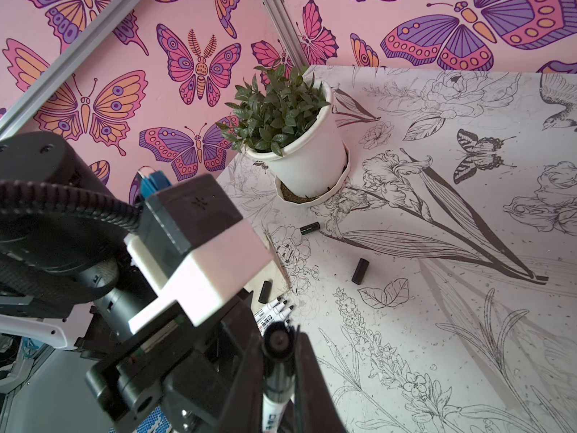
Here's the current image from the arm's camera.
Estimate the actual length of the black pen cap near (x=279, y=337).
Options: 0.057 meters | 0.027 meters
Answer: 0.027 meters
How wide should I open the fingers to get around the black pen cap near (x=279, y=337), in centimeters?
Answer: 1.0 centimeters
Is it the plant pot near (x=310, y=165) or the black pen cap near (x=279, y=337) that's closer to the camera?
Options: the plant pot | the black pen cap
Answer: the black pen cap
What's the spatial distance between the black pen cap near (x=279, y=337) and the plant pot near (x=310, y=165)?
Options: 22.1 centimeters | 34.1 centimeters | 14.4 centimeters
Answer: 34.1 centimeters
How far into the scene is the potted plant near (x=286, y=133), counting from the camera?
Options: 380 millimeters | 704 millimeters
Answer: 380 millimeters
